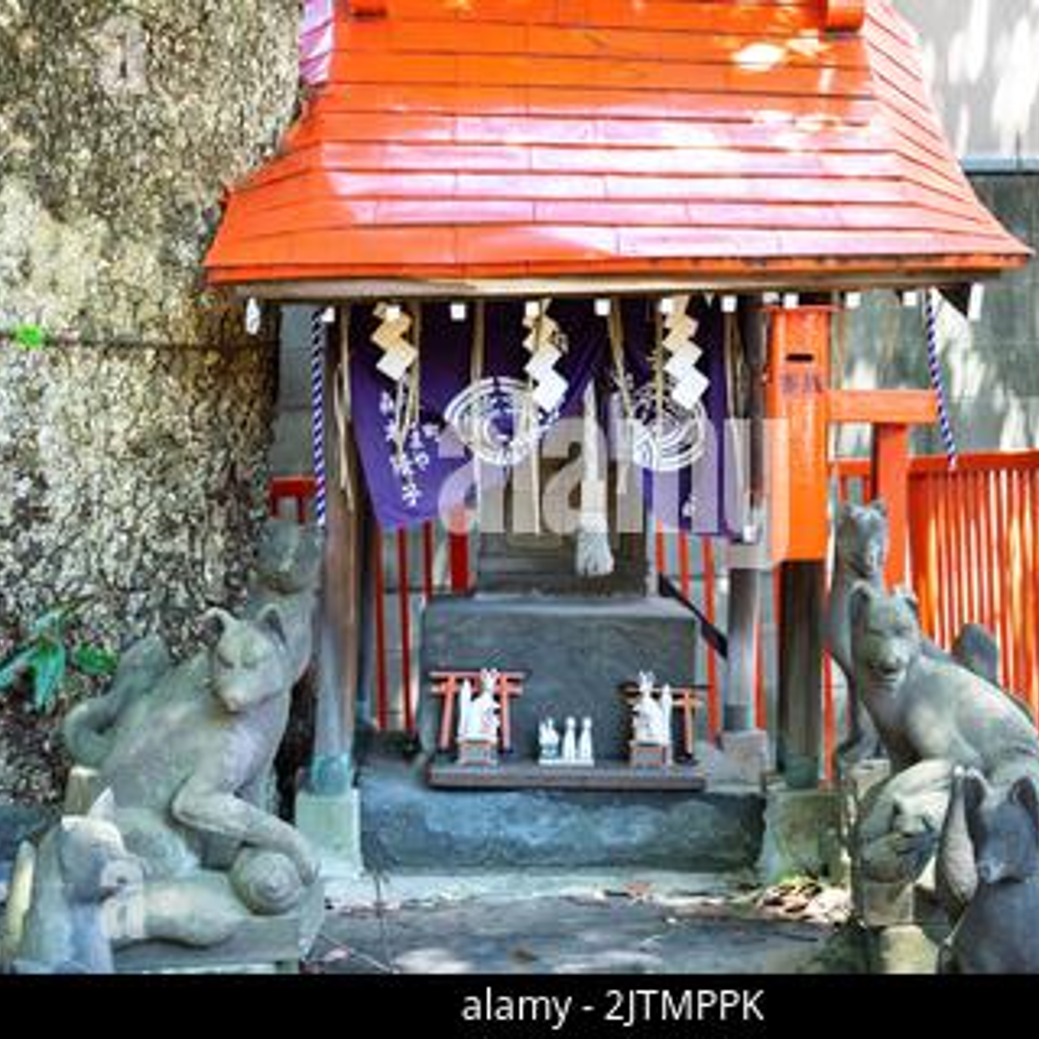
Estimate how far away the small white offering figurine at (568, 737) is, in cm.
784.4
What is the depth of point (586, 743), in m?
7.840
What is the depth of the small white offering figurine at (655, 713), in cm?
780.1
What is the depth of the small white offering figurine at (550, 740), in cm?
784.0
